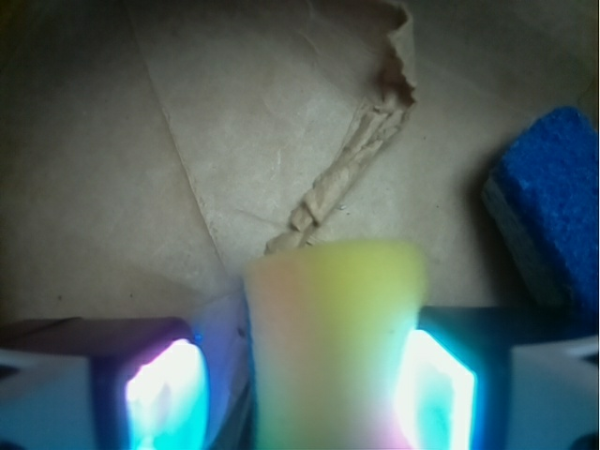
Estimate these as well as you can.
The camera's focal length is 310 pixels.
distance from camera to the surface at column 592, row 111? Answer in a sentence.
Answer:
The range from the camera to the surface at column 592, row 111 is 78 mm.
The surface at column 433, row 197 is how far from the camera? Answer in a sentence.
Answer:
The range from the camera to the surface at column 433, row 197 is 74 mm.
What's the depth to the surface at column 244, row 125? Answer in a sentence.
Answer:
The surface at column 244, row 125 lies at roughly 72 mm from the camera.
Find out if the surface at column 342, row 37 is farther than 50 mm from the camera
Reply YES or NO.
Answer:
YES.
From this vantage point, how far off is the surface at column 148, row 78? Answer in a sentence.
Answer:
In camera coordinates, the surface at column 148, row 78 has a depth of 72 mm.
